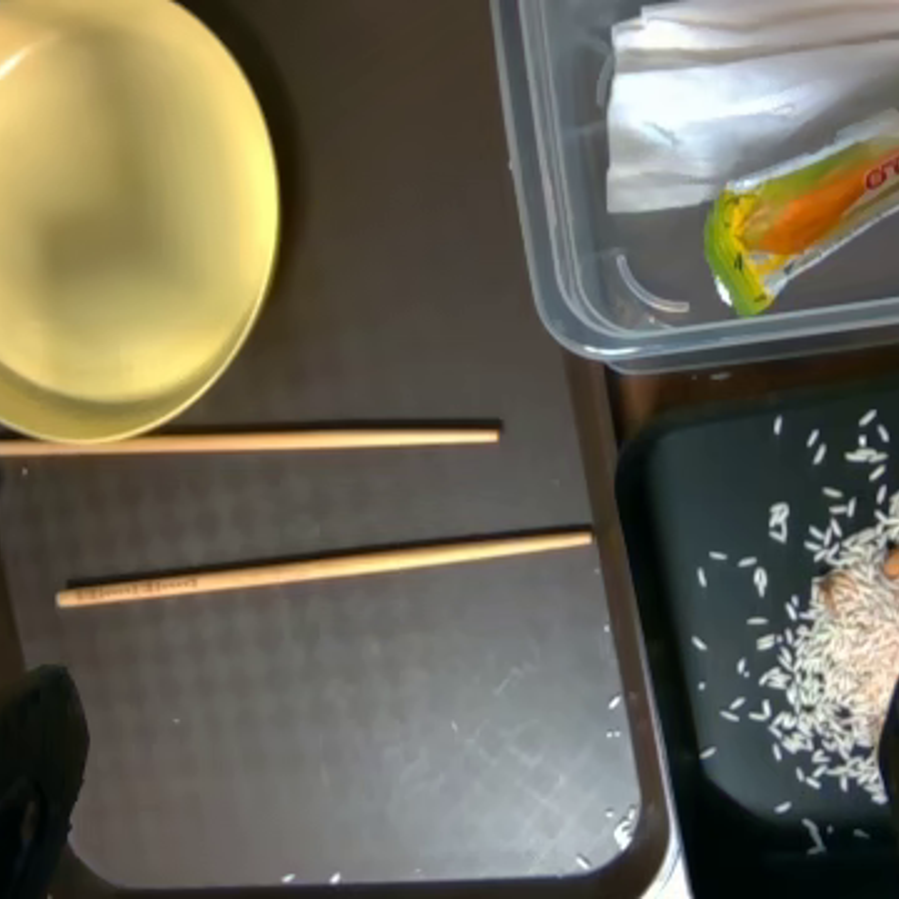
[INFO] hand lateral shift for the white napkin near (747, 76): Right 9 cm.
[INFO] the snack wrapper near (792, 211) fingertip range: 22 cm.
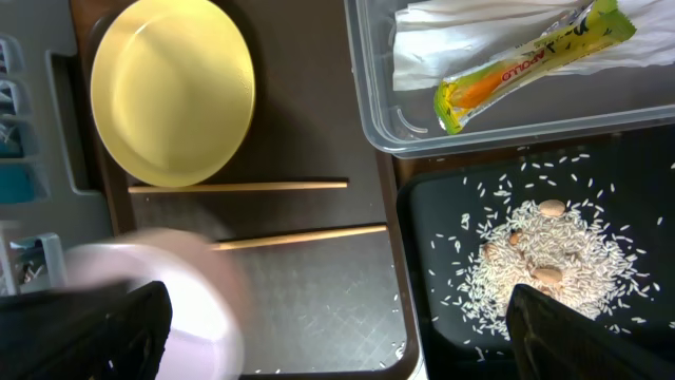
[INFO] hand lateral shift for the snack wrapper near (596, 26): Right 17 cm.
[INFO] the wooden chopstick near (317, 235) fingertip range: 23 cm.
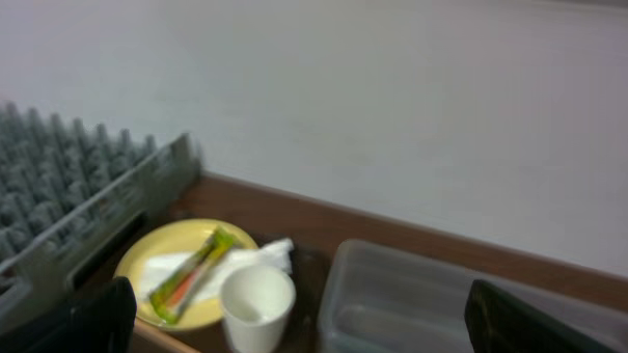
[INFO] hand lateral shift for the cup near (258, 294): Left 4 cm.
[INFO] the napkin near (272, 254) fingertip range: 38 cm.
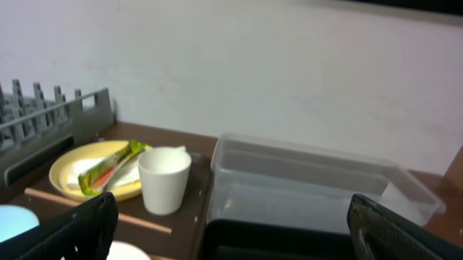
[INFO] hand lateral shift for the cup near (164, 162): Left 11 cm.
